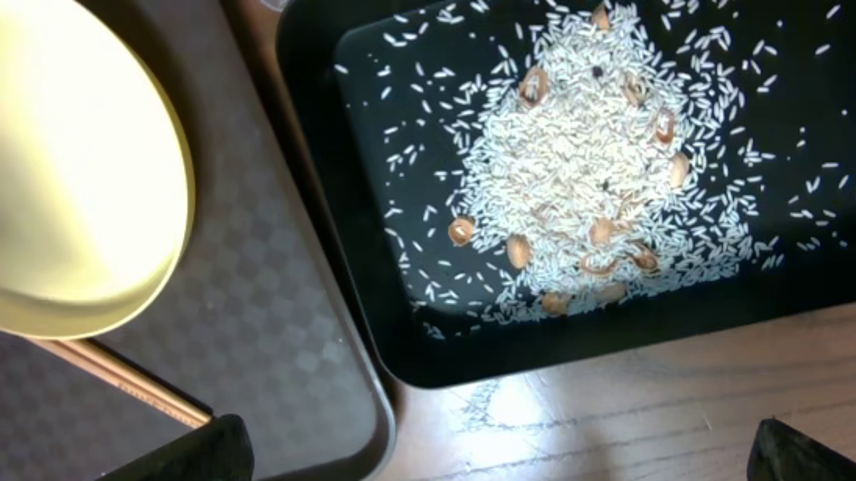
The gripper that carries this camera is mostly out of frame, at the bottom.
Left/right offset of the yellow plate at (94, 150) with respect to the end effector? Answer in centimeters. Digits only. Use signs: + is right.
-21.4
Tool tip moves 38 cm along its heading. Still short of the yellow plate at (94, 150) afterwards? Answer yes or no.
no
